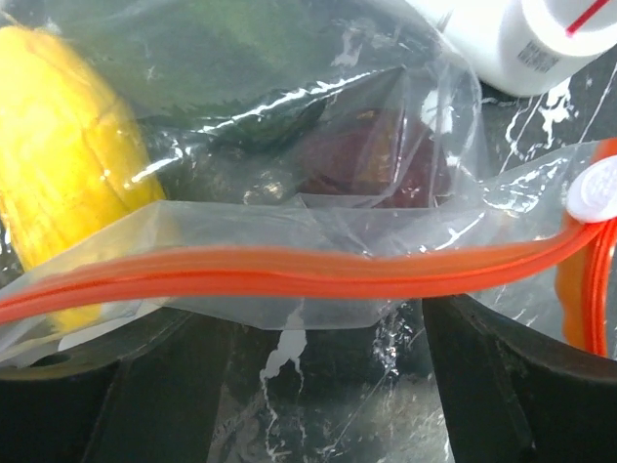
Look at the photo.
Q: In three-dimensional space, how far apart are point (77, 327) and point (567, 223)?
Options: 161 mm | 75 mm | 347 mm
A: 161 mm
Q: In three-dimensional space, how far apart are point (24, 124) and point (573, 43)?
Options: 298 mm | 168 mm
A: 168 mm
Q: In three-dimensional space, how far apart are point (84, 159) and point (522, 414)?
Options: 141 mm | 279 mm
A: 141 mm
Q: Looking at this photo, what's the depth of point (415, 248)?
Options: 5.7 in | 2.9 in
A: 5.7 in
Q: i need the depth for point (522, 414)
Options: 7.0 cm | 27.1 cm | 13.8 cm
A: 7.0 cm
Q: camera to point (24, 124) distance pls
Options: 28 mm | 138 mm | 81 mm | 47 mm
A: 138 mm
